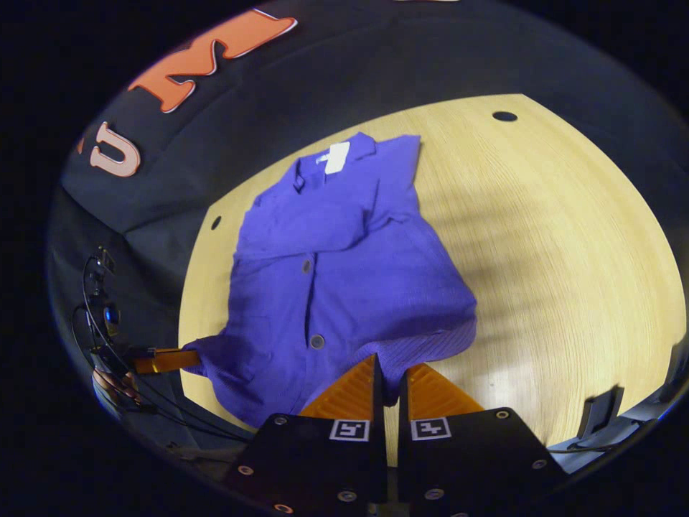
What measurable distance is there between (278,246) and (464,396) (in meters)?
0.360

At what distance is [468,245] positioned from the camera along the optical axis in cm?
24.1

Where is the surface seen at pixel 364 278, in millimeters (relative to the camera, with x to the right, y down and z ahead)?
(25, 28, 282)

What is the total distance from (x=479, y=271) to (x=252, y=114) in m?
0.560

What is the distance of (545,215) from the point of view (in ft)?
0.661

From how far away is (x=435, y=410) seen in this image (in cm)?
7.1

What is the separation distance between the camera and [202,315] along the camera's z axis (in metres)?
0.502

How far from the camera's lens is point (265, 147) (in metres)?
0.525

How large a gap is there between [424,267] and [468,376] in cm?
14.8

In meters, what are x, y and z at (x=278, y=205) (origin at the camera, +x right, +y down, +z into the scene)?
(-0.145, -0.127, 0.468)

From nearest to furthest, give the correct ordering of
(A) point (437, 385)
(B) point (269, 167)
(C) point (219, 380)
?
1. (A) point (437, 385)
2. (C) point (219, 380)
3. (B) point (269, 167)

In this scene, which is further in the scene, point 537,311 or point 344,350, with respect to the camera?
point 344,350

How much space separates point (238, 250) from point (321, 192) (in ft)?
0.709

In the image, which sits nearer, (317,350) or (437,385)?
(437,385)

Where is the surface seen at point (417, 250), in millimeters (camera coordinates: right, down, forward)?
(86, -11, 264)

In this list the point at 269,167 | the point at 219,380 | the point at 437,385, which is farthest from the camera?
the point at 269,167

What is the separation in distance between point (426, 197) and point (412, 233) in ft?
0.244

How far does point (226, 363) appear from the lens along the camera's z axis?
31.0 centimetres

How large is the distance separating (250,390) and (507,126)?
704 millimetres

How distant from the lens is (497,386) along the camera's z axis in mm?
158

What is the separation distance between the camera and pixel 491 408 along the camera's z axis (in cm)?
14.9

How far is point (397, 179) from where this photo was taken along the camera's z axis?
1.085ft

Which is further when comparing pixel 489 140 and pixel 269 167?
pixel 269 167
